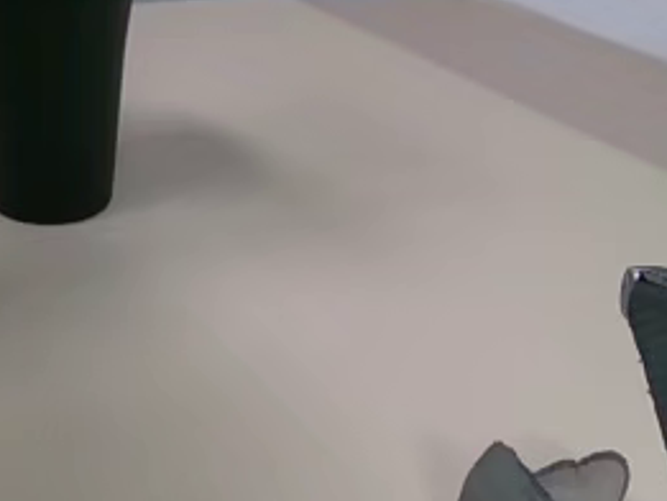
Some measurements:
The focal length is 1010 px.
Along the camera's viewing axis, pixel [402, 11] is 874 millimetres out.
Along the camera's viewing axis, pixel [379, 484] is 317 millimetres out.
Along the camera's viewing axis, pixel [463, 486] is 291 millimetres out.
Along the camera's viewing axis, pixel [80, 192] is 445 millimetres out.
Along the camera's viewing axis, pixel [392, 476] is 322 millimetres out.
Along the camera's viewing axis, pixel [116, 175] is 501 millimetres out.
